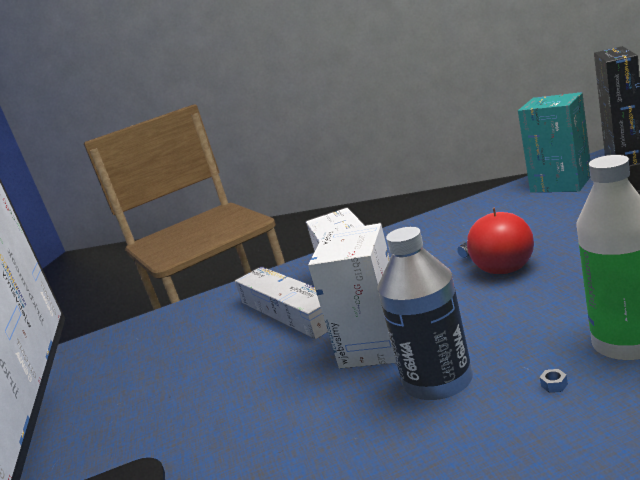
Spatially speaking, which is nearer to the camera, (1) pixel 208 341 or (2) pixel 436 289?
(2) pixel 436 289

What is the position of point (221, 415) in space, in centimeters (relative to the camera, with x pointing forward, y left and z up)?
(65.7, 10.0, -17.8)

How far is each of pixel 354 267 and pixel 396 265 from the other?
6.9 cm

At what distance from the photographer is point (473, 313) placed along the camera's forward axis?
2.325 ft

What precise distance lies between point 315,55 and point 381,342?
2808 mm

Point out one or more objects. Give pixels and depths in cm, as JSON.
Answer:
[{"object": "bottle", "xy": [612, 258], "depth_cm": 53.6}]

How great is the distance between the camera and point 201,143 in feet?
7.83

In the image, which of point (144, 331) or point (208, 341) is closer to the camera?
point (208, 341)

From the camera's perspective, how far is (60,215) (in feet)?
13.31

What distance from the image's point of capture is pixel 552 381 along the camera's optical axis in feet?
1.82

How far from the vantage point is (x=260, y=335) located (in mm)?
791

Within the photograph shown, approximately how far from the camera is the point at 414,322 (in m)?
0.56

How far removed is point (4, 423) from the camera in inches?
19.24

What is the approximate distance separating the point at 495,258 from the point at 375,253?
0.581 ft

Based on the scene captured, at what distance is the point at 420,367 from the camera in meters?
0.58

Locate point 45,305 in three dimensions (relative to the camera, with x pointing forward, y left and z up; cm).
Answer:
(69.4, 29.4, -7.0)

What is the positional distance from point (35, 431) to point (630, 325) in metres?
0.62

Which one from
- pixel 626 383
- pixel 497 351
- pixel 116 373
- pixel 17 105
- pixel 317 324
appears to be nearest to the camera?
pixel 626 383
